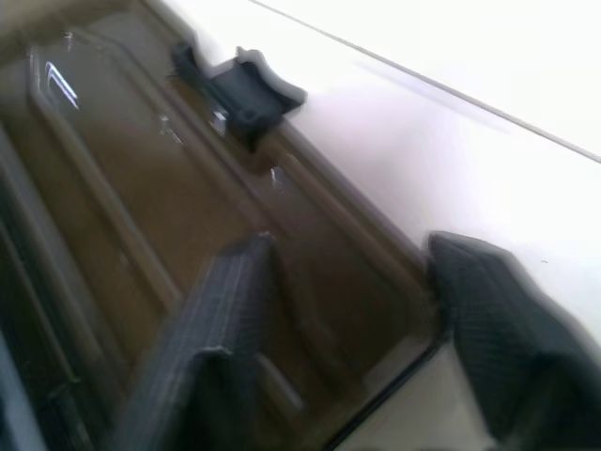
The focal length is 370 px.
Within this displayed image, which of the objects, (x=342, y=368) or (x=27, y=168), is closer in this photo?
(x=342, y=368)

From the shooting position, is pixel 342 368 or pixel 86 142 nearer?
pixel 342 368

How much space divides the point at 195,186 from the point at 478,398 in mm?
95

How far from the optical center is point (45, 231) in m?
0.112

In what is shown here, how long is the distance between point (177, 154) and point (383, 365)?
91mm

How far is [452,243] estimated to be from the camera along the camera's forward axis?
83mm

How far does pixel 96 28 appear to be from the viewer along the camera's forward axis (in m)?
0.156

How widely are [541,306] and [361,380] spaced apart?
0.135 feet

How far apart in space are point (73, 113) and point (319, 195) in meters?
0.100

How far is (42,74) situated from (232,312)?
146mm

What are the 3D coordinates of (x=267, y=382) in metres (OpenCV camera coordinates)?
(-0.007, 0.037, 0.087)

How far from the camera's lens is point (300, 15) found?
16.0cm

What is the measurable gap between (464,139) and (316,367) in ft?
0.291

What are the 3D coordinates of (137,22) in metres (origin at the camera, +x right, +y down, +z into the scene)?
(-0.067, -0.086, 0.155)

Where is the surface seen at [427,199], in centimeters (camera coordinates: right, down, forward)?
(4.0, -0.8, 11.3)

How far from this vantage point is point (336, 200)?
0.107m

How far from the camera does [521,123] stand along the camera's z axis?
0.124 meters

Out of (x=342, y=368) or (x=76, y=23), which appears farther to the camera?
(x=76, y=23)

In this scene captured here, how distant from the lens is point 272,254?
0.088 meters

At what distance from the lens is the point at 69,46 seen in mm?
153

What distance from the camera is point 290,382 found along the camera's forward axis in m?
0.087
